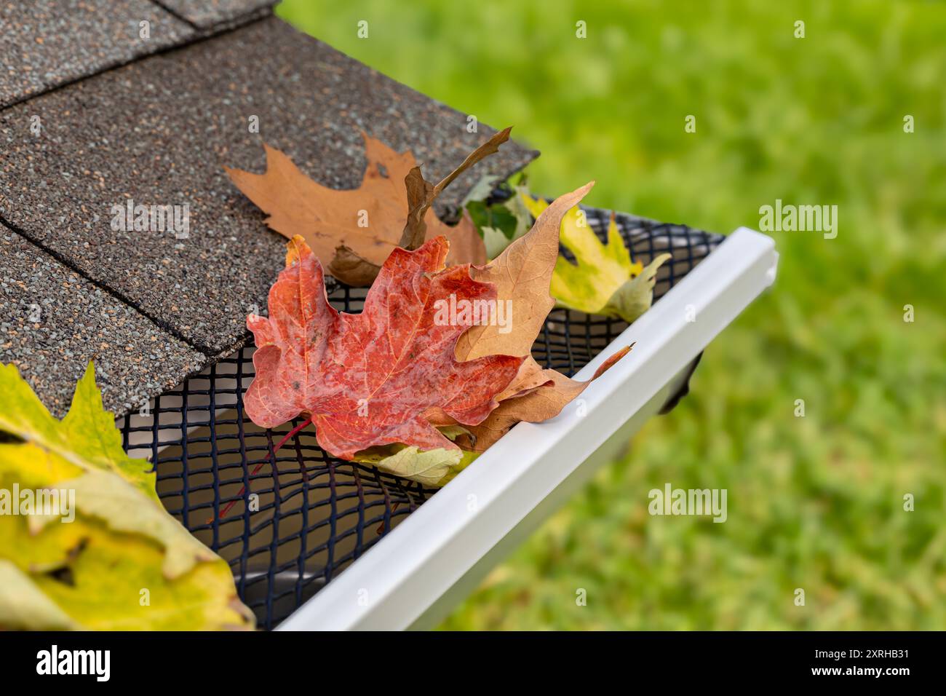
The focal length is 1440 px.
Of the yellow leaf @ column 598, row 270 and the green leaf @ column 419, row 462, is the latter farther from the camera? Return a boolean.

False

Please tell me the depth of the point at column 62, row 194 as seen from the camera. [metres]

About 0.636 m from the camera.

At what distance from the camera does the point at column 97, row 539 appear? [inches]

Looks like 19.1 in.

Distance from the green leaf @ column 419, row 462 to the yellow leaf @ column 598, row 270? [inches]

About 7.1 in apart.

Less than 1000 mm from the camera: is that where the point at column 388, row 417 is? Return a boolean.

True

